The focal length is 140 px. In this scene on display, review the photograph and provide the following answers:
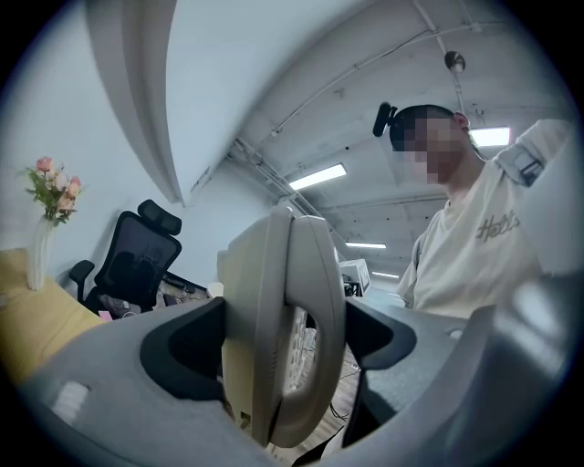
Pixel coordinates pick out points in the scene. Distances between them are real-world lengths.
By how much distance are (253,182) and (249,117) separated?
69.08 inches

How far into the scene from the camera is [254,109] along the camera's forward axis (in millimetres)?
1701

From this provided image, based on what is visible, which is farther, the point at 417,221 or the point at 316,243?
the point at 417,221

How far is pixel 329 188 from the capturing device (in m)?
3.213

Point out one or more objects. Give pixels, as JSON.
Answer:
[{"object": "telephone", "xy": [285, 337]}]

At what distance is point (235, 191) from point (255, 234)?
11.627ft

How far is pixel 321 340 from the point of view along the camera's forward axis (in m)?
0.073

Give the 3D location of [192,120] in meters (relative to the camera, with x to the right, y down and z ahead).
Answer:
(-0.604, -0.685, 0.609)

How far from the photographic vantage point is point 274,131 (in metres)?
1.881

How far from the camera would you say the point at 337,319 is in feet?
0.244

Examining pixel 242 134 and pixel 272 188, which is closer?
pixel 242 134

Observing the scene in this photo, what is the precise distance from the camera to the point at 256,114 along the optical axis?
1819mm

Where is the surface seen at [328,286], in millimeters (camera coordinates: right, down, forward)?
(23, 34, 80)

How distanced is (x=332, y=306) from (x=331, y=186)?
11.098ft

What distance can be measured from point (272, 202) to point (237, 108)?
2.786 m

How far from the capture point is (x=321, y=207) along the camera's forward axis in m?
4.049

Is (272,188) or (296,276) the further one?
(272,188)

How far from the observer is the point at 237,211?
3.274m
